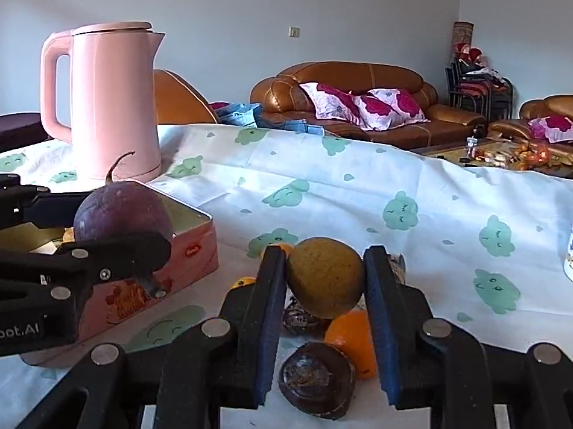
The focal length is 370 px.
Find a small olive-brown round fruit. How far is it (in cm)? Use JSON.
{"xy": [325, 272], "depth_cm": 10.7}
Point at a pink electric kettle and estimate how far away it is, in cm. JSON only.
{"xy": [111, 57], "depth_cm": 42.1}
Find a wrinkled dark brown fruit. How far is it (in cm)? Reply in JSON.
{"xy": [318, 378], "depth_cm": 17.2}
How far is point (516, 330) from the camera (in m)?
0.24
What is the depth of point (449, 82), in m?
4.11
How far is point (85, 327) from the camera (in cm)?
19.7
